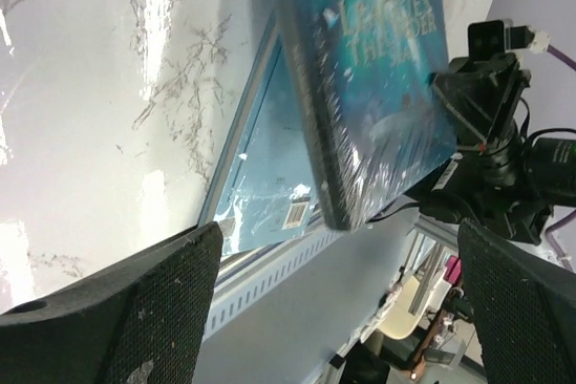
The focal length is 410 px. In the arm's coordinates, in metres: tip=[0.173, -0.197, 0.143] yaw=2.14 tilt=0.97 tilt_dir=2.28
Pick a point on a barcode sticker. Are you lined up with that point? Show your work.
Barcode sticker: at (295, 217)
Spot straight below the gripper: (114, 102)
Gap right in the picture ≈ 0.109 m
Gap up in the picture ≈ -0.192 m
Picture right, in the arm's axes = (cos(yaw), sin(yaw)) = (cos(2.14), sin(2.14)) = (-0.539, 0.842)
Picture up, in the arm's axes = (-sin(yaw), cos(yaw)) = (-0.842, -0.539)
Move = gap right × picture right + gap up × picture up = 0.109 × (-0.539, 0.842) + (-0.192) × (-0.842, -0.539) = (0.103, 0.195) m
New position = tip + move = (0.173, -0.197) + (0.103, 0.195) = (0.276, -0.002) m
Distance to move = √(0.103² + 0.195²) = 0.221 m
Lined up (within 0.02 m)? 0.221 ≥ 0.02, so no
